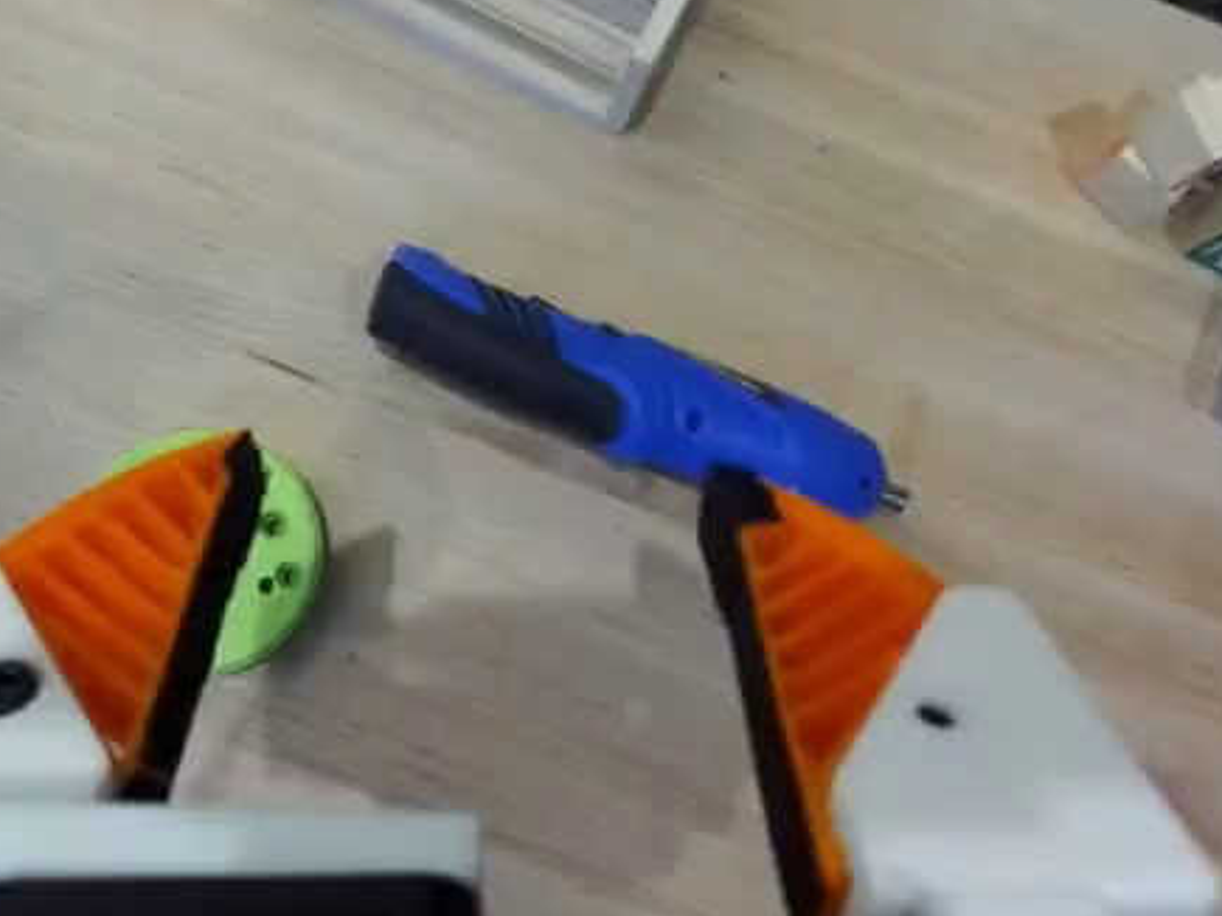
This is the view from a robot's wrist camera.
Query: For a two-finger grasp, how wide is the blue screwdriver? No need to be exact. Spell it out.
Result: two inches
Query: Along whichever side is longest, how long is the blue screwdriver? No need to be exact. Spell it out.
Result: nine inches
